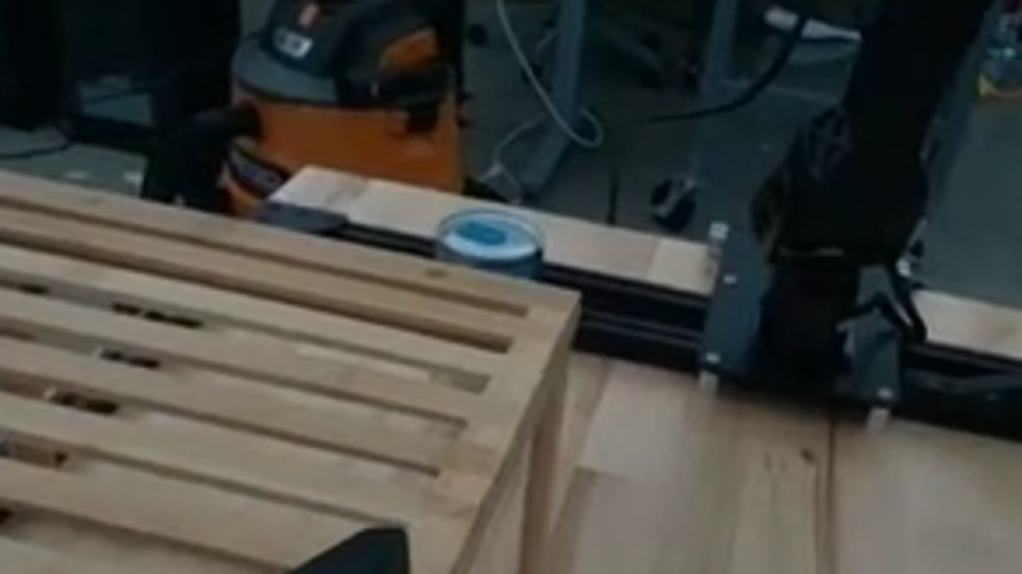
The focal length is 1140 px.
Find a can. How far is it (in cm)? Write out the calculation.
Position in the image: (488, 236)
Edges: (441, 228), (540, 251)
Size in pixels = √((540 − 441)² + (251 − 228)²) = 102 px
Physical size ≈ 4.9 cm
Depth = focal length × physical size ÷ size in pixels = 1140 × 4.9 ÷ 102 = 54.8 cm
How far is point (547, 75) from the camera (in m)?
3.376
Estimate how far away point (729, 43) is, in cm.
303.1
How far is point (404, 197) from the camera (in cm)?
86.8
